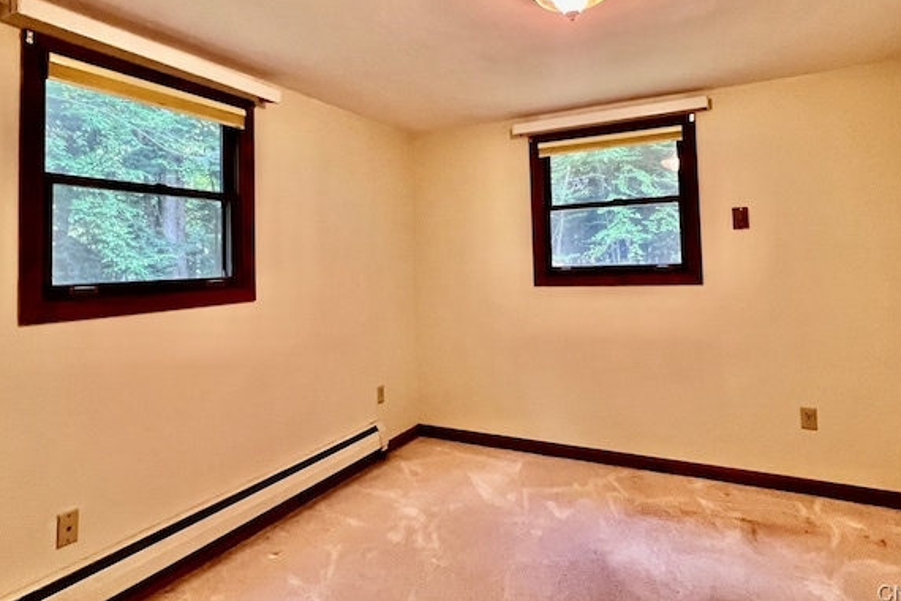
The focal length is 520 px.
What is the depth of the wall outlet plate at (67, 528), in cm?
190.6
